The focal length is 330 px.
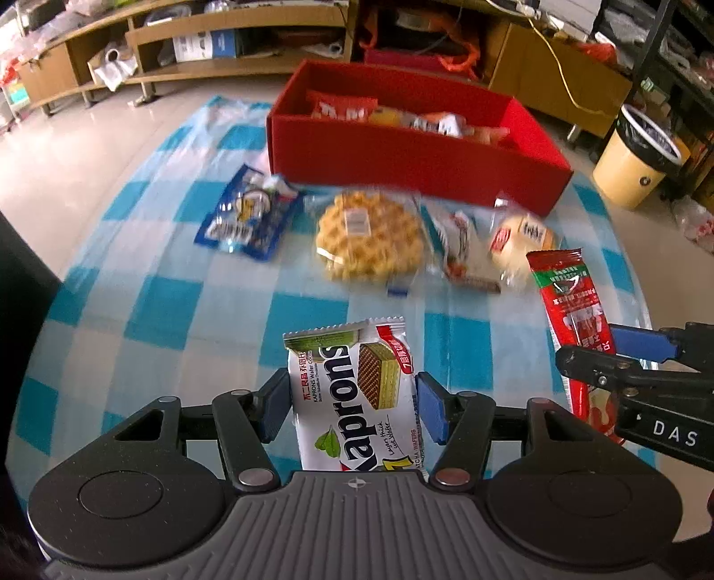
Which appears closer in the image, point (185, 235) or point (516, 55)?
point (185, 235)

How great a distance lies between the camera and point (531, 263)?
17.5 centimetres

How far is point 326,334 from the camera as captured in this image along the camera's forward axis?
0.15 metres

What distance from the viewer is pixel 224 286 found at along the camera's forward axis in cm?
23.5

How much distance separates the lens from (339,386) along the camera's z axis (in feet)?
0.46

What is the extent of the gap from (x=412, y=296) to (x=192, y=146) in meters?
0.30

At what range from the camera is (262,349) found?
0.710 ft

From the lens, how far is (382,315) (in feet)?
0.78

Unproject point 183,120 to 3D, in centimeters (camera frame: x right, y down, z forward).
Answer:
(-52.1, -54.8, 79.9)

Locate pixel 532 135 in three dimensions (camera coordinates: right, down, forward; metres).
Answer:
(0.207, -0.196, 0.319)

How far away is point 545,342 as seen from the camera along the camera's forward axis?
0.796ft

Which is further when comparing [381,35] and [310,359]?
[381,35]

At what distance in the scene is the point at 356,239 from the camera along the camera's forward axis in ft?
0.77

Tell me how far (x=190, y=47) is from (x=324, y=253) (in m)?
1.06

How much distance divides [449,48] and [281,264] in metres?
0.89

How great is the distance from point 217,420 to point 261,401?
2.2 cm

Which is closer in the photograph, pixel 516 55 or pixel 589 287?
pixel 589 287
